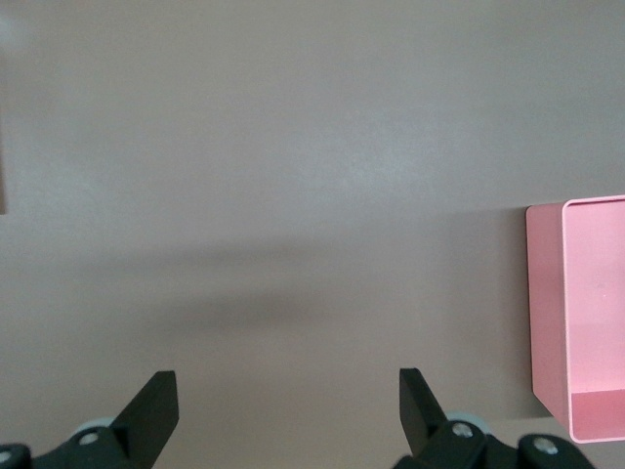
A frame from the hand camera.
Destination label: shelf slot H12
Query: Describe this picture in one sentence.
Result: A pink open box sits at the right on a plain, slightly shiny grey surface, with dark gripper fingers reaching in from the bottom edge.
Query: Work out how far the bin located at column 576, row 313 is from the camera's viewpoint.
Result: roughly 57.7 centimetres
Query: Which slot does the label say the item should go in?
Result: Slot H12
Query: What's the depth of point column 448, row 126 in this frame?
Result: roughly 55.7 centimetres
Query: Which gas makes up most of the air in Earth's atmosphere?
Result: Nitrogen
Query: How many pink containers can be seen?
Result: There is one pink container.
Query: Point column 202, row 414 — depth?
Result: roughly 60.0 centimetres
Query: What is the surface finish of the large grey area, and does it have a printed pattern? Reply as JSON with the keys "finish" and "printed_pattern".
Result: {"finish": "smooth with a slight sheen", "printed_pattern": false}
Query: Estimate how far point column 357, row 34 lies from the bin located at column 576, row 313 in the physical scene.
Result: roughly 53.5 centimetres
